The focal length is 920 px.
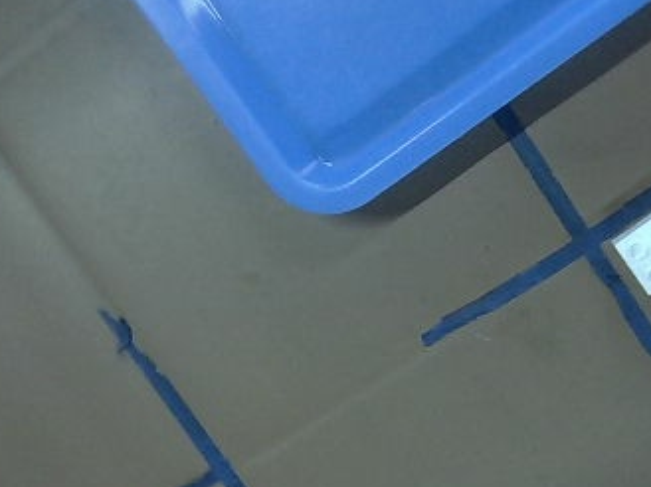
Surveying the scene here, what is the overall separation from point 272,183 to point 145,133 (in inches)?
3.40

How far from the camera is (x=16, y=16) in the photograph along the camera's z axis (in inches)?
20.48

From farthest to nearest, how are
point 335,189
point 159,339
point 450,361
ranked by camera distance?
point 159,339, point 450,361, point 335,189

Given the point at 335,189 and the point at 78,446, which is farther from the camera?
the point at 78,446

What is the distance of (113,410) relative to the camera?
53.5cm

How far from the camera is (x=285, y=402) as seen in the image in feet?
1.684

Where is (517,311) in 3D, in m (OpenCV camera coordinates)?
(0.102, 0.036, 0.481)

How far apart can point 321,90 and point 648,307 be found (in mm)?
205

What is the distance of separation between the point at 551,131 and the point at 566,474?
0.185m

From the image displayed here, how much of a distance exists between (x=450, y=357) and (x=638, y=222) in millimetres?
122

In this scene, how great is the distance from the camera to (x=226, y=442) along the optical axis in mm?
523

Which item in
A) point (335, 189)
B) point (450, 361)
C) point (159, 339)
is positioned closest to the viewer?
point (335, 189)

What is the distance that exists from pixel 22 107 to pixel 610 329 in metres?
0.335

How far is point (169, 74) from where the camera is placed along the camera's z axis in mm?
507

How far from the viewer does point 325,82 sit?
1.605 ft

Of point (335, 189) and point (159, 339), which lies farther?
point (159, 339)

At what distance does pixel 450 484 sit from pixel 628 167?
0.197 meters

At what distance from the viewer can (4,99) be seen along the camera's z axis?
0.527 metres

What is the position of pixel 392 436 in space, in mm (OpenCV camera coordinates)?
(37, 107, 503)

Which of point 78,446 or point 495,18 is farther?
point 78,446

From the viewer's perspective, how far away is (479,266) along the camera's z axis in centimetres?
48.3

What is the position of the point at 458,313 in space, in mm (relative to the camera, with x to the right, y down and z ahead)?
(71, 37, 488)

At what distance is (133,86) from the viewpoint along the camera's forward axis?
1.678 feet
